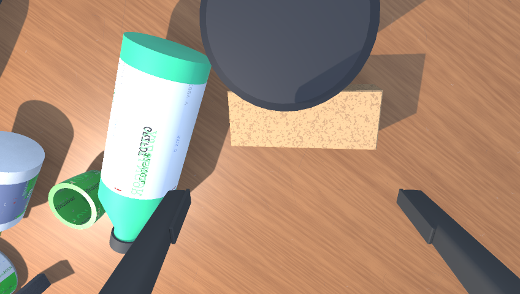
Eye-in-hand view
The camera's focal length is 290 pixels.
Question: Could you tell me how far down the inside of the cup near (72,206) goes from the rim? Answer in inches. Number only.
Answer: 1.4

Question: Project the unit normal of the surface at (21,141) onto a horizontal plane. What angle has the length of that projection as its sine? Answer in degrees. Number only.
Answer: 90

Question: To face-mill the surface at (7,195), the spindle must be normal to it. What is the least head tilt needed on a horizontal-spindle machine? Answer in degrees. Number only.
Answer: 31

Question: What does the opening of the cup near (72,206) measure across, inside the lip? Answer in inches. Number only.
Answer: 1.5

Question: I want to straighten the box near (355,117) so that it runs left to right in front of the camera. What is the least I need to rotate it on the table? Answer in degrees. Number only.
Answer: 2

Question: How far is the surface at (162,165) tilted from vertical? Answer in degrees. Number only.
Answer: 41

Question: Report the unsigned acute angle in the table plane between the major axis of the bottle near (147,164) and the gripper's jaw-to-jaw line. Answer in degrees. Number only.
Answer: 70

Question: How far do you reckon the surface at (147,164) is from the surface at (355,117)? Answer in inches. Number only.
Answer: 6.0

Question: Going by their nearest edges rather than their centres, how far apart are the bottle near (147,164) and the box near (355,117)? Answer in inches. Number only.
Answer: 0.7

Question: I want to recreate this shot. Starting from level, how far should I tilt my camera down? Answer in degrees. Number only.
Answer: 68

